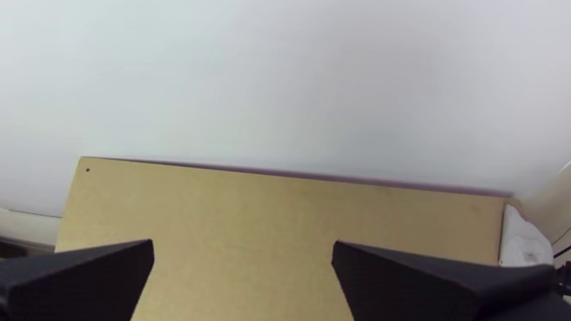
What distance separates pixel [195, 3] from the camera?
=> 0.284 m
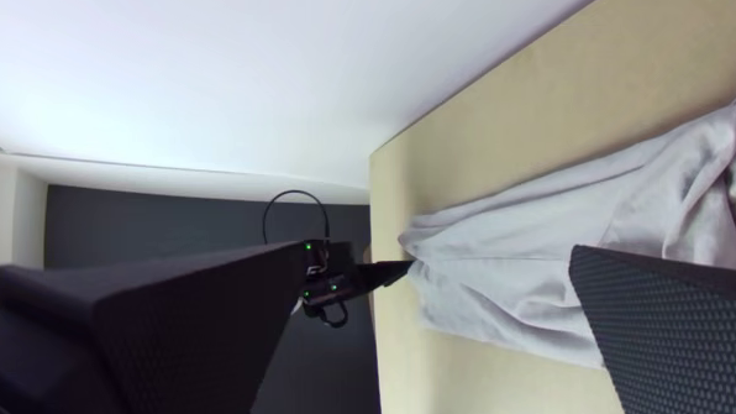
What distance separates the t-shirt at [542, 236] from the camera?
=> 0.420 m
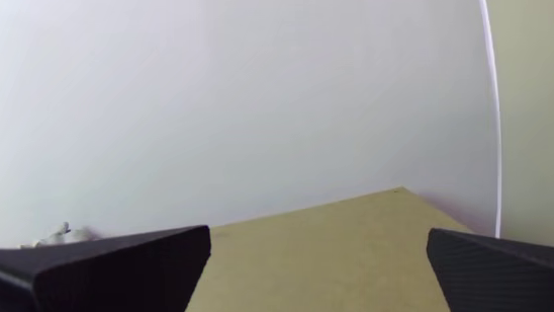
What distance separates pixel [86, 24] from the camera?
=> 0.518 m
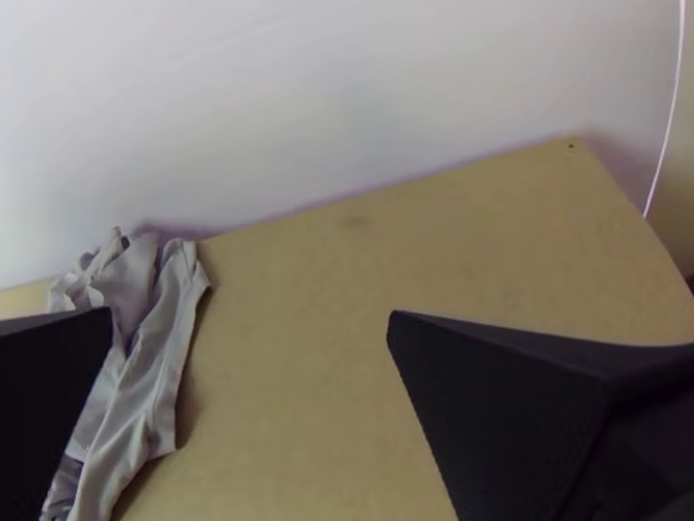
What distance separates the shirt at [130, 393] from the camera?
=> 0.389 m
